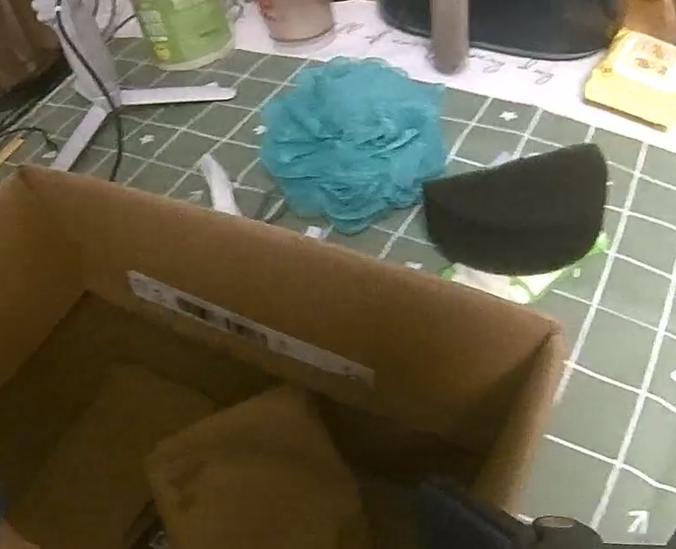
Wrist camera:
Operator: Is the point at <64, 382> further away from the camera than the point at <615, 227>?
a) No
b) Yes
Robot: a
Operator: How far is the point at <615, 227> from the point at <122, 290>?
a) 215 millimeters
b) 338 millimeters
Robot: b
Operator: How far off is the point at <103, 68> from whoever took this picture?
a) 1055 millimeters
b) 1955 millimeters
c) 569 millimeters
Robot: c
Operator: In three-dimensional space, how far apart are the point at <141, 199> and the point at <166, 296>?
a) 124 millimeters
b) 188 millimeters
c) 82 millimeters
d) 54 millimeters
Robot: d
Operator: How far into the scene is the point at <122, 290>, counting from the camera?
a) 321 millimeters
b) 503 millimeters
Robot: a
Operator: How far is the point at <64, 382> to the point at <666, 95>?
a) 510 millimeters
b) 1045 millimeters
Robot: a
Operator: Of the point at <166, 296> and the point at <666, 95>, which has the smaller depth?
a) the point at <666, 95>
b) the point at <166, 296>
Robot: b
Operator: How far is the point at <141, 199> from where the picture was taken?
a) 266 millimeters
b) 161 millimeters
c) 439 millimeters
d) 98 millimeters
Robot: a
